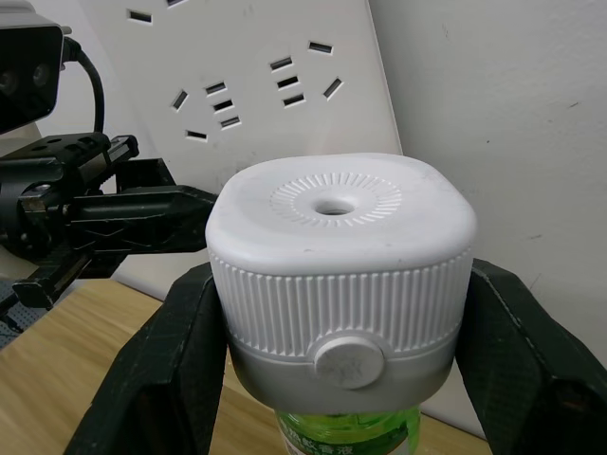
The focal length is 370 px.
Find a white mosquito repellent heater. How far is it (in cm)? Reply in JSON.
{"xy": [341, 246], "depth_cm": 6.5}
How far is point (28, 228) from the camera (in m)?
0.129
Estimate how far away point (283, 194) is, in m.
0.089
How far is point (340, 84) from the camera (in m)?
0.123
